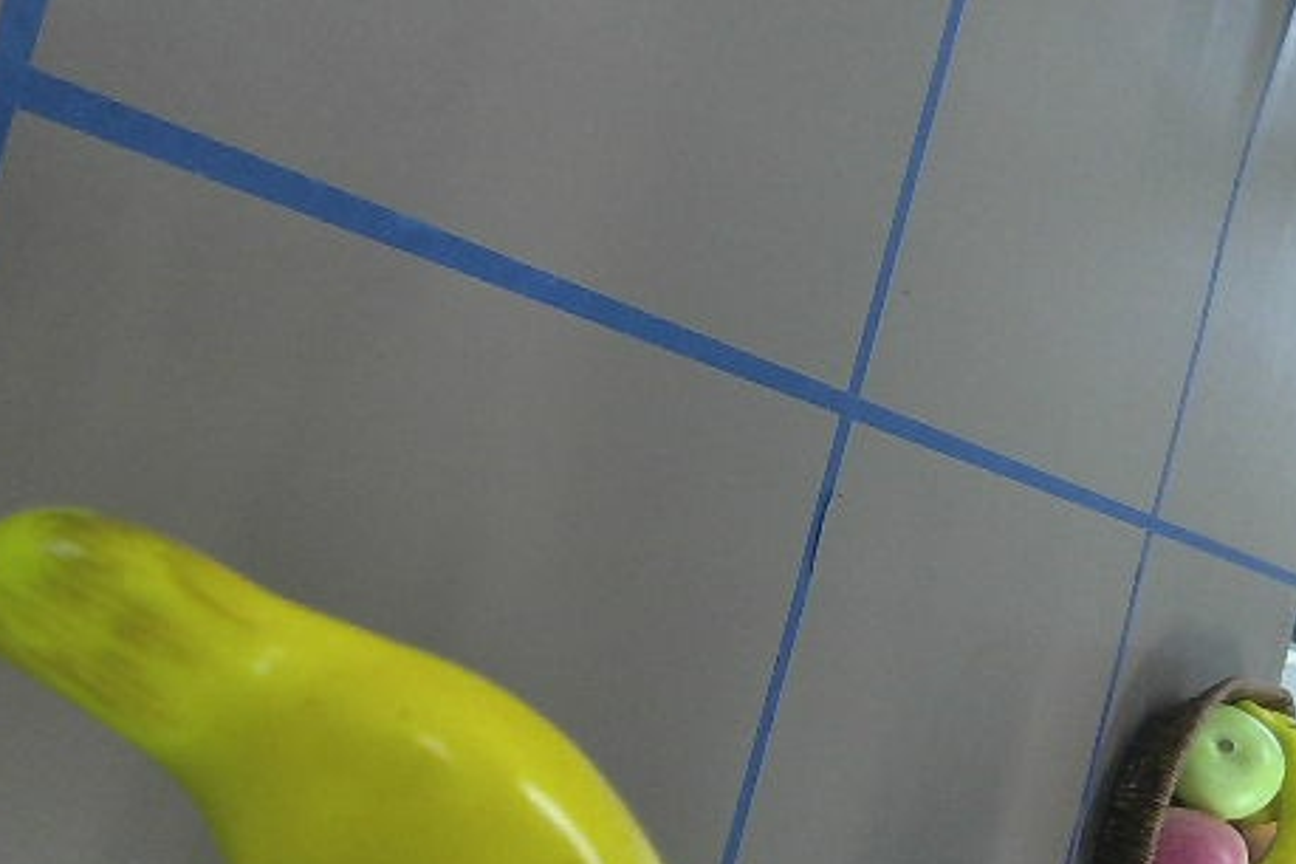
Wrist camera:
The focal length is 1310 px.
**how wide would u say the green apple at 1232,777 is
Tell me briefly.**
It measures about 62 millimeters.

**Please tell me whether the top banana at 422,837 or the green apple at 1232,777 is farther from the camera. Tell me briefly.**
The green apple is further.

**Report the depth value at the wicker basket. Tell me briefly.**
Maybe 833 millimeters.

